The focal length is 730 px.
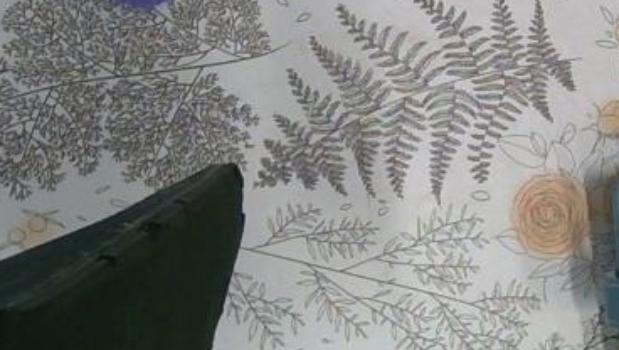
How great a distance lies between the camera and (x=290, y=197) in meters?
0.333

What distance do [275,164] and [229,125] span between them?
2.6 cm

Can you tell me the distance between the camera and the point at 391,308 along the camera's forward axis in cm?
33.5

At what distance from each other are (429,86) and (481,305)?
0.104m

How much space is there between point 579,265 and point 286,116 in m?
0.154

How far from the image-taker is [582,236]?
334 mm

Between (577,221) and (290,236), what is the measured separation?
135 mm

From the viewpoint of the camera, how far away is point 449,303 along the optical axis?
335mm

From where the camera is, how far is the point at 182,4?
0.330 metres

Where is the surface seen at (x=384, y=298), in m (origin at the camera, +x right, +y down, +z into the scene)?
(0.035, 0.055, 0.335)

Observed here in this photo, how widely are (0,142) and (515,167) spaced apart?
0.222 metres

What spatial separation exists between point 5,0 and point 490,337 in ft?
0.845

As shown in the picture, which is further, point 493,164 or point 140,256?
point 493,164

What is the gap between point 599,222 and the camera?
13.17 inches

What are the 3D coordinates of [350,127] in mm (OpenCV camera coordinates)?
(20, -22, 332)

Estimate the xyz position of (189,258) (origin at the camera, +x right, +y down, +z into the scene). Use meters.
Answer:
(-0.019, 0.013, 0.129)

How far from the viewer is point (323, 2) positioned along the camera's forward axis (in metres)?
0.331

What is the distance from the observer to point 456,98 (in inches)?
13.08

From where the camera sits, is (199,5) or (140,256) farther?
(199,5)

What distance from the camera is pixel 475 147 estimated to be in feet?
1.093

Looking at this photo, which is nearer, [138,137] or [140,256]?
[140,256]
